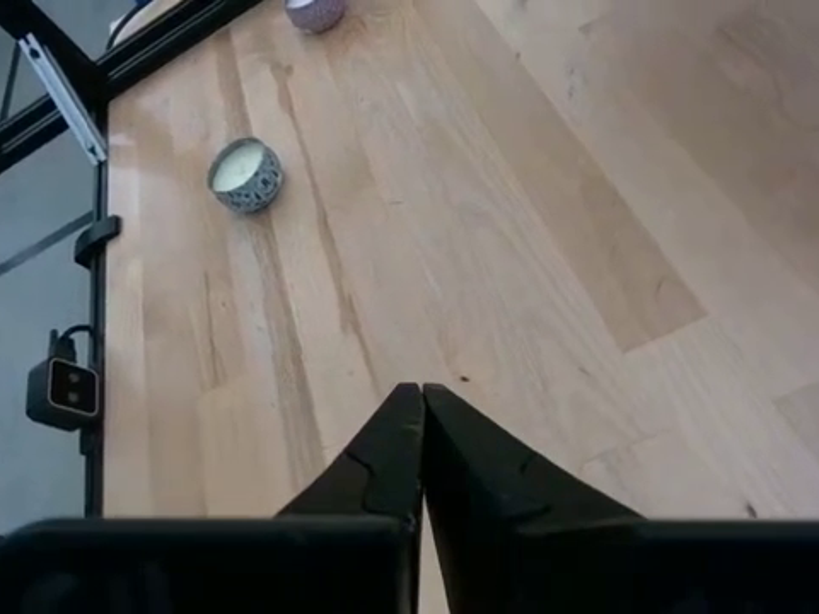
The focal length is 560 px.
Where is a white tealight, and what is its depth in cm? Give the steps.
Location: (241, 164)
Edges: (219, 190), (258, 143)
Span in pixels = sqrt((258 - 219)^2 + (190 - 143)^2) = 61 px
Actual span ≈ 5.3 cm
Distance from the camera = focal length * actual span / span in pixels = 560 * 5.3 / 61 = 48.7 cm
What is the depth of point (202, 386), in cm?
42.2
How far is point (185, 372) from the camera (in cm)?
43.6
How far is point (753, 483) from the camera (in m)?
0.254
